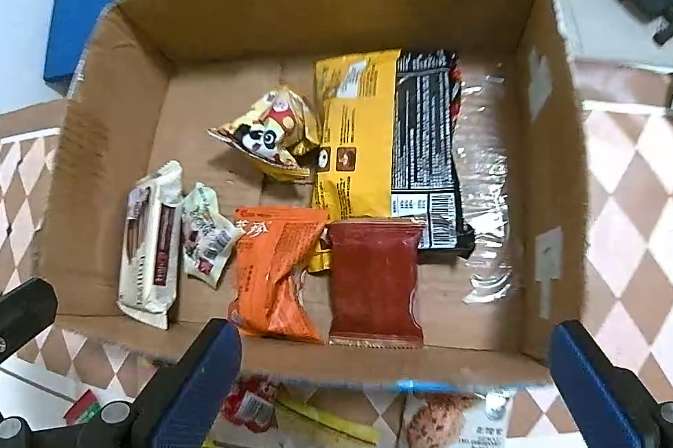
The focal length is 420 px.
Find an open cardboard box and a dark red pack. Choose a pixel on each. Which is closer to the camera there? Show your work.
Open cardboard box: at (562, 168), depth ≈ 22.4 cm
Dark red pack: at (376, 285), depth ≈ 26.5 cm
Depths: 22.4 < 26.5
Answer: open cardboard box
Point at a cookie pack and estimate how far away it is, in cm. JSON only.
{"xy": [452, 435], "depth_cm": 25.2}
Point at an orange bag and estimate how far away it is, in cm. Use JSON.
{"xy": [273, 271], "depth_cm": 25.4}
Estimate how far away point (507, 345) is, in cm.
27.3
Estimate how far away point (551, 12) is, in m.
0.23
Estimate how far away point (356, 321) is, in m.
0.27
